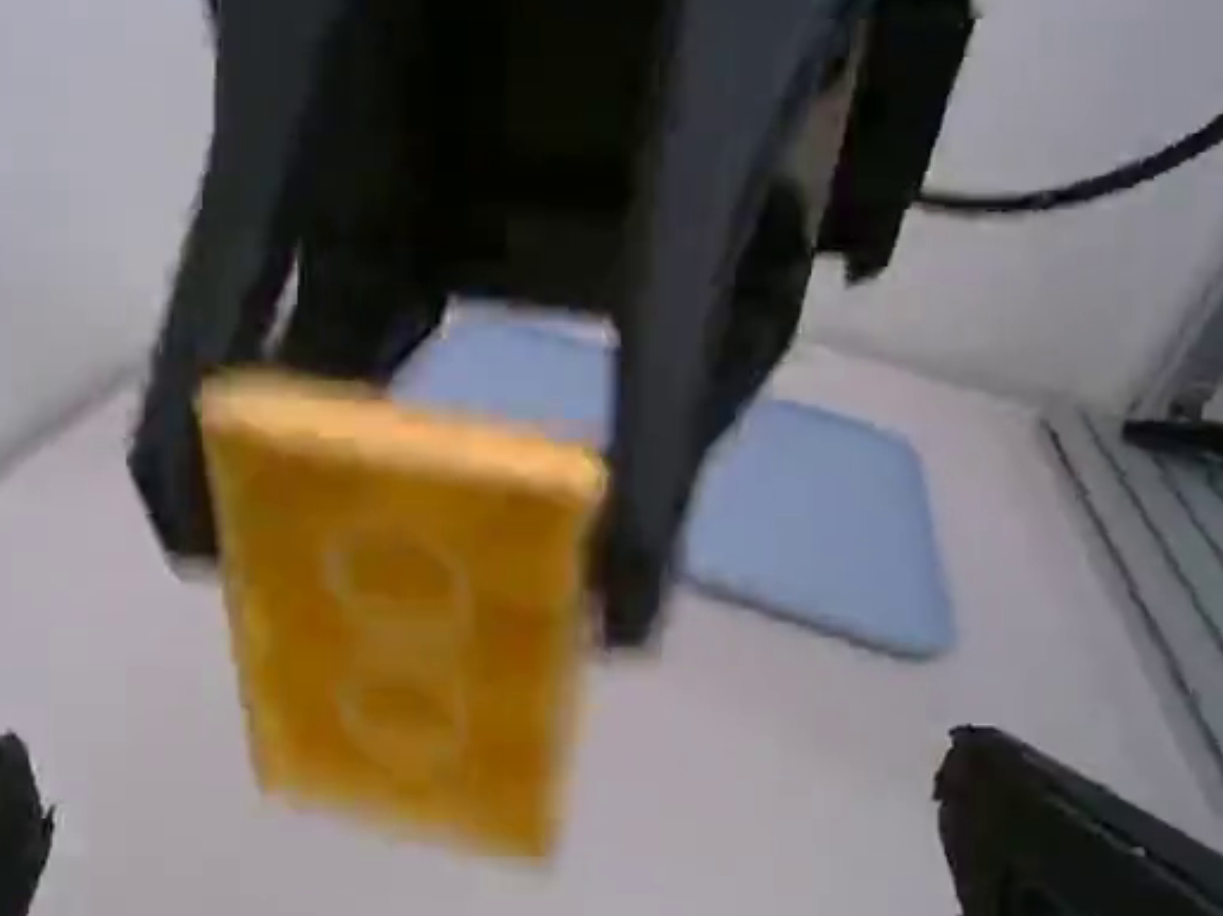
Looking at the yellow block, how wide is it?
Answer: About 3.1 centimetres, judging by the image.
Camera-to-yellow block range?
Answer: Depth: 7.7 centimetres.
